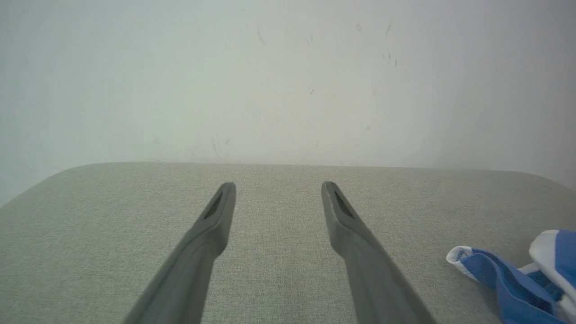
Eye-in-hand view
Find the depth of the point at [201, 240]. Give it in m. 0.073 metres
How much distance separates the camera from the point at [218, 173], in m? 0.394 metres
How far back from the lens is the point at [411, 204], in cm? 32.7 centimetres
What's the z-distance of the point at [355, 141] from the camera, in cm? 57.9 centimetres
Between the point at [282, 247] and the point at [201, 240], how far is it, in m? 0.183 metres
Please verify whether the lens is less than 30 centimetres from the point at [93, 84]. Nope
